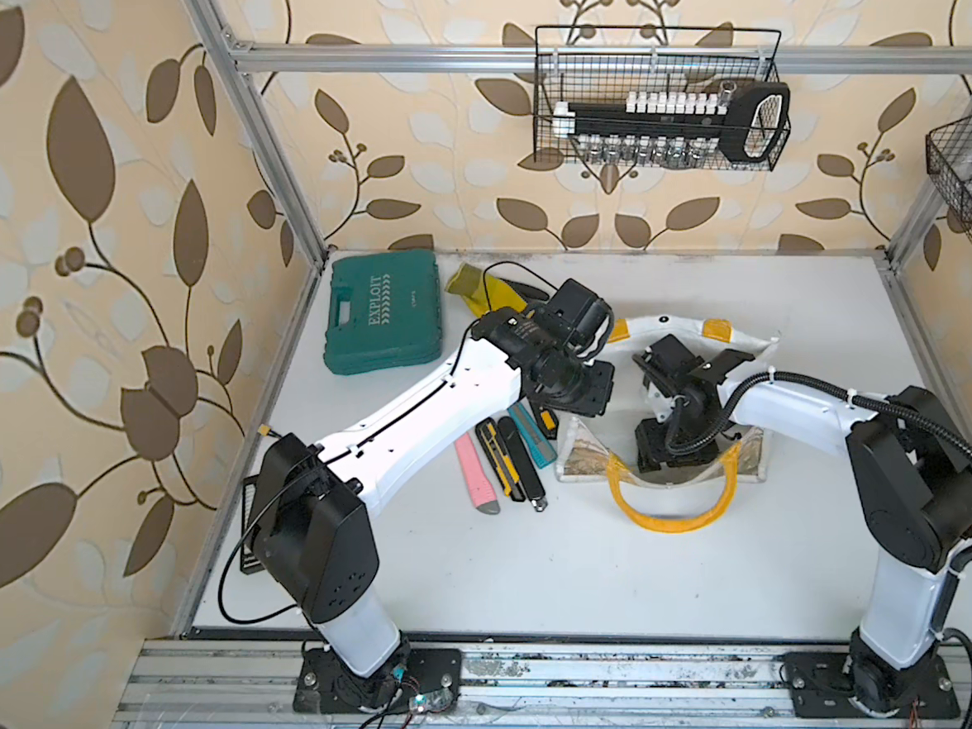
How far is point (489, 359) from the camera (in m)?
0.55
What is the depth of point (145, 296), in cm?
78.1
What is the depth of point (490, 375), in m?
0.54
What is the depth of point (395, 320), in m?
1.06
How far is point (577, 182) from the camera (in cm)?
113.4
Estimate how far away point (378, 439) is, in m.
0.48
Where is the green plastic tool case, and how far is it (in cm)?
(383, 307), 108.1 cm
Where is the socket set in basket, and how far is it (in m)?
(742, 121), 0.845 m
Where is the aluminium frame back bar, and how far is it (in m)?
(511, 58), 0.935 m
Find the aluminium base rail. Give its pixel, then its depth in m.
(178, 683), 0.766 m
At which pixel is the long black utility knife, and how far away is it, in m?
(533, 489), 0.906 m
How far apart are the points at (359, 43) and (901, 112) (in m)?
0.89
